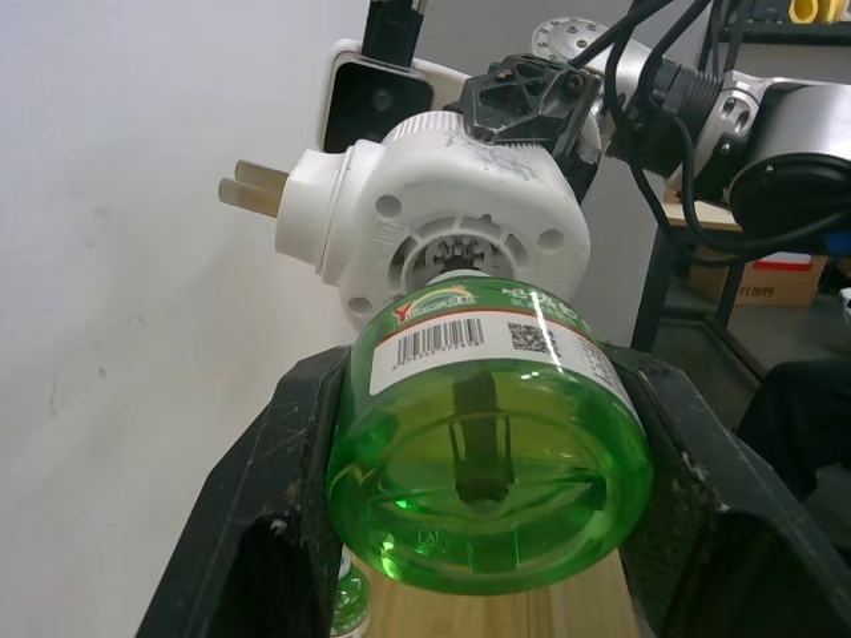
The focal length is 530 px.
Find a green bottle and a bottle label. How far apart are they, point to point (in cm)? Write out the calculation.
Green bottle: at (488, 468), depth ≈ 6.8 cm
Bottle label: at (456, 335), depth ≈ 6.7 cm
Difference in the image plane ≈ 1.8 cm
Depth difference = 6.8 - 6.7 = 0.1 cm
Straight-line distance = √(difference in the image plane² + depth difference²) = √(1.8² + 0.1²) = 1.8 cm
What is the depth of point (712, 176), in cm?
26.1
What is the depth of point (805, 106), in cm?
23.3
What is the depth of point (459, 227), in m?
0.11
